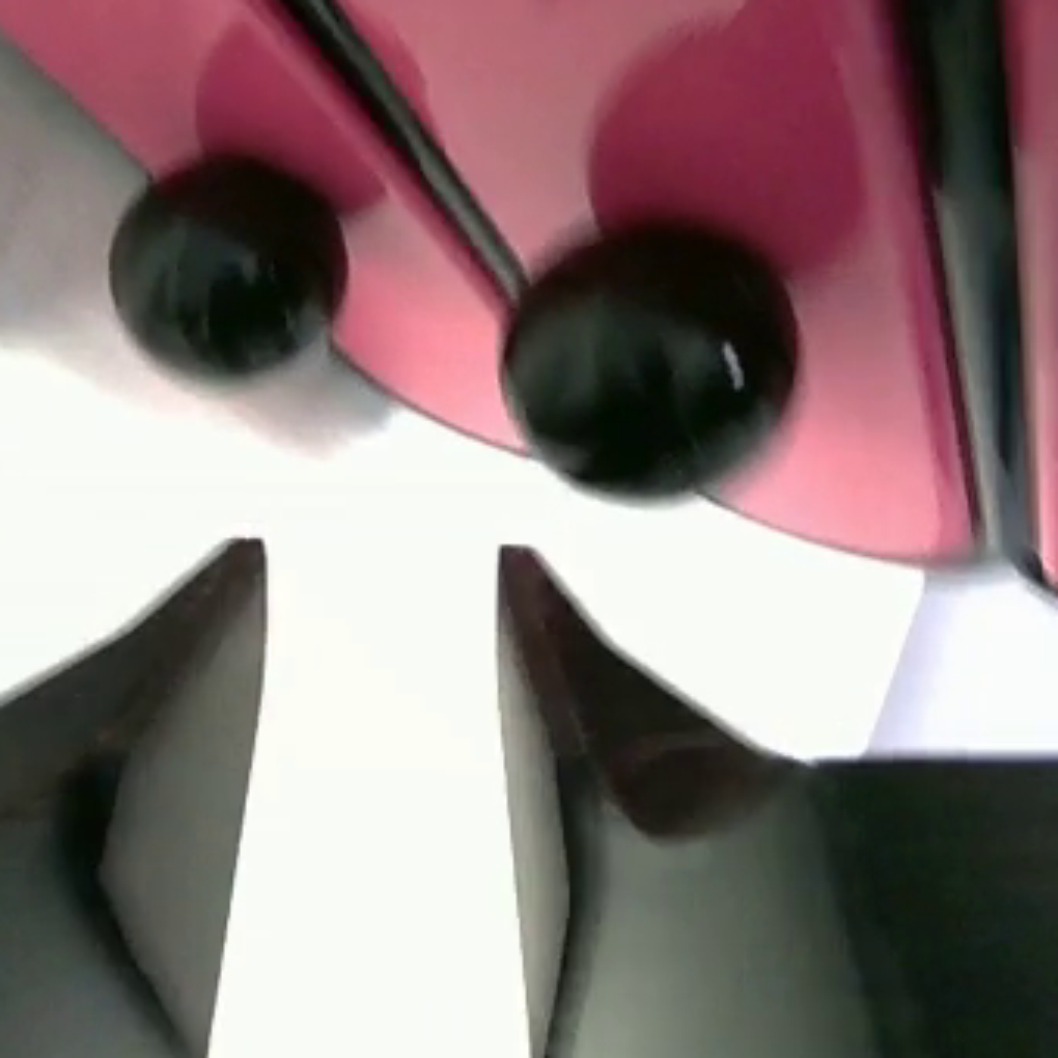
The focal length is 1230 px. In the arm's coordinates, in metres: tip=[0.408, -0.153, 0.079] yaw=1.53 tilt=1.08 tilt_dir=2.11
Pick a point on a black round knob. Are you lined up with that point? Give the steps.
Black round knob: at (648, 365)
Where the gripper would land if lowered vertically: (24, 457)
Error right in the picture: about 0.000 m
Error up in the picture: about 0.032 m
Picture right, in the arm's axes = (cos(yaw), sin(yaw)) = (cos(1.53), sin(1.53)) = (0.041, 0.999)
Picture up, in the arm's axes = (-sin(yaw), cos(yaw)) = (-0.999, 0.041)
Move = error right * picture right + error up * picture up = 0.000 * (0.041, 0.999) + 0.032 * (-0.999, 0.041) = (-0.032, 0.001) m
New position = tip + move = (0.408, -0.153) + (-0.032, 0.001) = (0.376, -0.152) m
Length of the move = sqrt((-0.032)^2 + 0.001^2) = 0.032 m
Lined up (within 0.02 m)? 0.032 >= 0.02, so no
